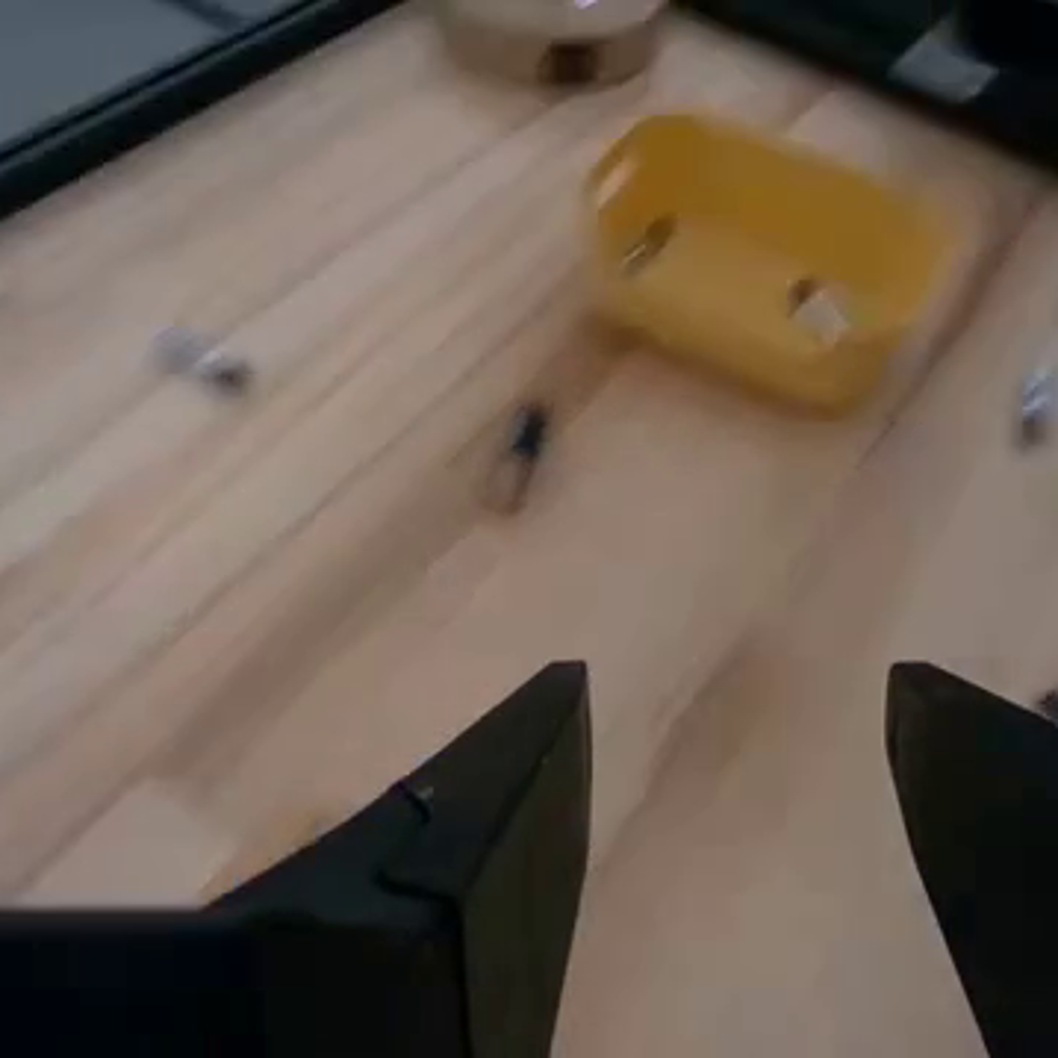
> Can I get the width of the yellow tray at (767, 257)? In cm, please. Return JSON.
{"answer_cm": 16.0}
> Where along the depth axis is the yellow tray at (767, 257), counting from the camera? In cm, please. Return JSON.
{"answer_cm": 47.4}
